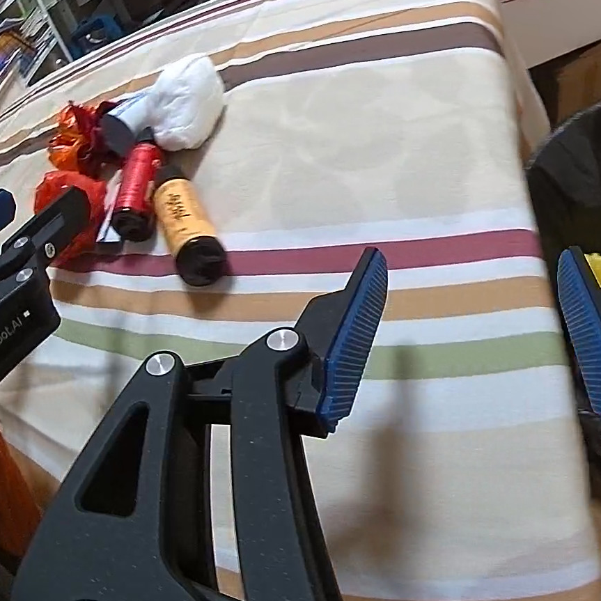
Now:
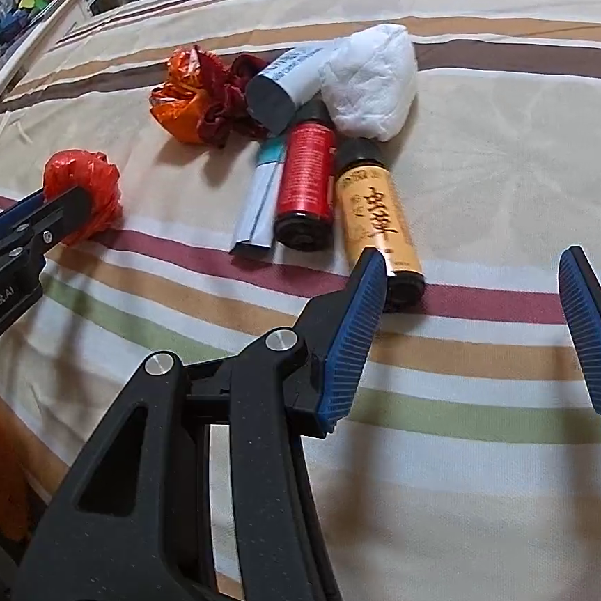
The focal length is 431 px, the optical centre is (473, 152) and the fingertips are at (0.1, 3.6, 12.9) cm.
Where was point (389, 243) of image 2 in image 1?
[183, 224]
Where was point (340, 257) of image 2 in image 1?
[161, 242]
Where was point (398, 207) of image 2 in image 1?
[194, 197]
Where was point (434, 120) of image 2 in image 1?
[234, 125]
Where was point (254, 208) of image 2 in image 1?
[108, 215]
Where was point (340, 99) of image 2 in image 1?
[156, 120]
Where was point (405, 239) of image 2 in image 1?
[199, 220]
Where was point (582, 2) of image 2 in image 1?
out of view
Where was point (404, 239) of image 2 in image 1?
[198, 220]
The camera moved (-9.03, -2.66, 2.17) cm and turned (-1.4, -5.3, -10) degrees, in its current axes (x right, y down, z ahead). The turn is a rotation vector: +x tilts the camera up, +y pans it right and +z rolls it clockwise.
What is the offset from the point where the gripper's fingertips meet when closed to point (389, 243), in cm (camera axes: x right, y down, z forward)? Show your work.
Match in image 1: (183, 224)
Lens distortion: too large to triangulate
Estimated depth ≈ 13.6 cm
Right of the camera = (x − centre x) × depth / focal length = (389 − 473) × 13.6 / 431 = -2.7 cm
Down from the camera = (y − centre y) × depth / focal length = (243 − 152) × 13.6 / 431 = 2.9 cm
From the fingertips = (right, down, depth) − fingertips = (-2.7, 2.9, 13.6) − (0.1, 3.6, 12.9) = (-2.8, -0.7, 0.7) cm
If I closed now, would that point be between the fingertips? maybe
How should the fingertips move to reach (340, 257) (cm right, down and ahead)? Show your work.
Match in image 1: (161, 242)
Lens distortion: too large to triangulate
Estimated depth ≈ 15.5 cm
Right of the camera ≈ -5.1 cm
Down from the camera ≈ 4.0 cm
From the fingertips = (right, down, depth) − fingertips = (-5.1, 4.0, 15.5) − (0.1, 3.6, 12.9) = (-5.2, 0.4, 2.6) cm
If I closed now, would that point be between the fingertips? no
